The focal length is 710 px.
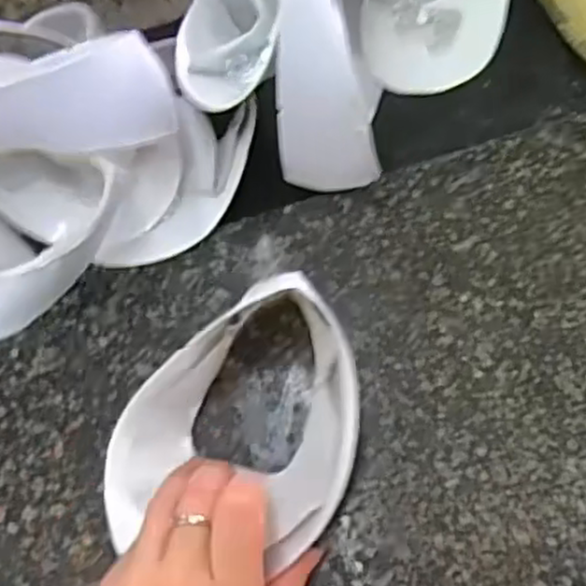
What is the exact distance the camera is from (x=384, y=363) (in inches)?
16.30

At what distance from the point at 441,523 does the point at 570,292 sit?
0.520 ft

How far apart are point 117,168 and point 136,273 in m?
0.08

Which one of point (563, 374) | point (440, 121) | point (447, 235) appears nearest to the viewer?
point (563, 374)

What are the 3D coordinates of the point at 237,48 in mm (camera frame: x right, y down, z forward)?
(-33, -148, 430)

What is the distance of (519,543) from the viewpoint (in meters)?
0.37

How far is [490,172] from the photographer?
45.5 centimetres

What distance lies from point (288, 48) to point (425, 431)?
22.4 centimetres

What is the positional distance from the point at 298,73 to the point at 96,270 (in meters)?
0.18

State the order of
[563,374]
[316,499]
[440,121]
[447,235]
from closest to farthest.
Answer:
1. [316,499]
2. [563,374]
3. [447,235]
4. [440,121]

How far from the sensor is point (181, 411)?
39.8 cm

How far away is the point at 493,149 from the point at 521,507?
0.754ft

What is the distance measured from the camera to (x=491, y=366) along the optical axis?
40.6cm

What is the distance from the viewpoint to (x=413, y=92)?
1.664 ft

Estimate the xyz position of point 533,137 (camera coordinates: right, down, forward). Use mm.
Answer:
(162, -104, 464)

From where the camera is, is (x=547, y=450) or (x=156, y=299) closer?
(x=547, y=450)

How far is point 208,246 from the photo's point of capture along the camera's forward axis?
17.91 inches

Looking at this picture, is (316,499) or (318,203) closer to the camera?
(316,499)

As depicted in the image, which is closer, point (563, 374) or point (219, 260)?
point (563, 374)

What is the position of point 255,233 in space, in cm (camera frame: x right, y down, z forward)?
(-2.3, -3.8, 45.6)

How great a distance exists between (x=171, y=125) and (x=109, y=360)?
0.14 m

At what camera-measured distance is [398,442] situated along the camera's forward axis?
395mm

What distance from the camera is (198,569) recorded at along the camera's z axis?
1.013ft
